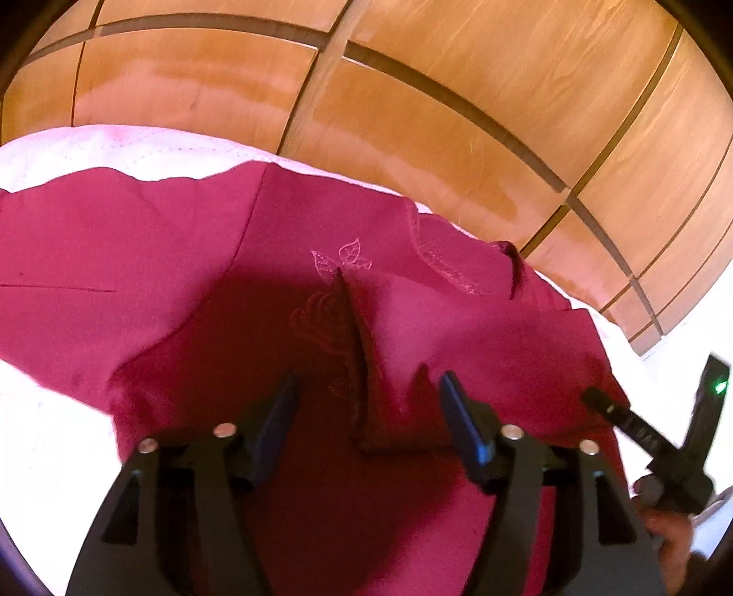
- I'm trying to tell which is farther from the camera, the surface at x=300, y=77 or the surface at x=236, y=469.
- The surface at x=300, y=77
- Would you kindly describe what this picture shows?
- A dark red garment lies partly folded on a white surface in front of glossy wooden panels, with black gripper jaws in the foreground and a hand holding a black device at the right.
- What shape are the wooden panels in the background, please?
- They are roughly rectangular, though they look curved in this view.
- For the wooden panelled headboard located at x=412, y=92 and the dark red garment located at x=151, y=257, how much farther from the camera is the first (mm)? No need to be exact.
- 136 mm
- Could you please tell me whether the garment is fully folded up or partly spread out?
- It is partly spread out, with one section folded over on top.
